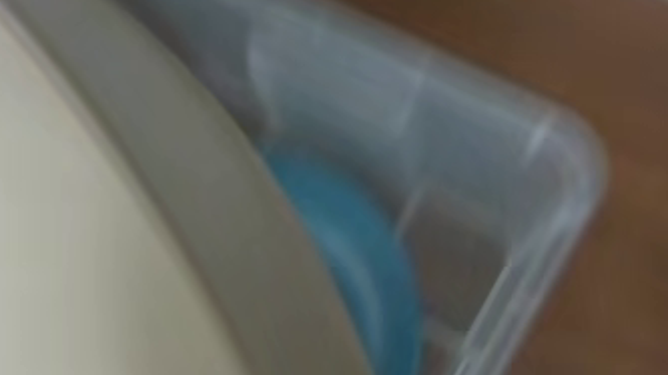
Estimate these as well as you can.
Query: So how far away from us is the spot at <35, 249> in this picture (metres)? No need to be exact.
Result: 0.12
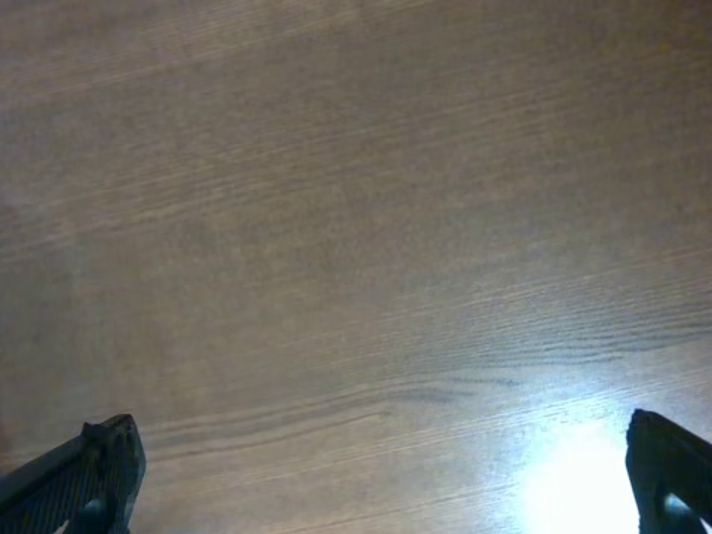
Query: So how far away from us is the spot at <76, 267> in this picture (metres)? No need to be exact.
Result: 0.35
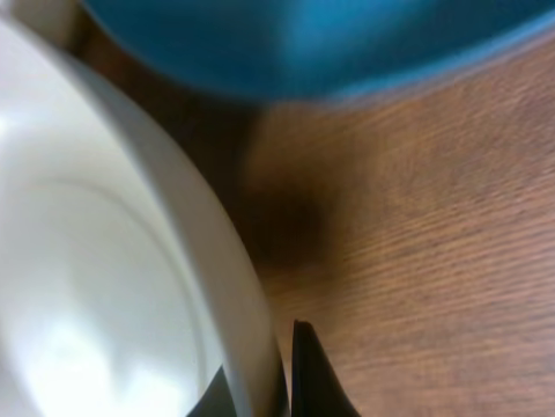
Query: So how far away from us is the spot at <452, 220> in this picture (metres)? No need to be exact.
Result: 0.13
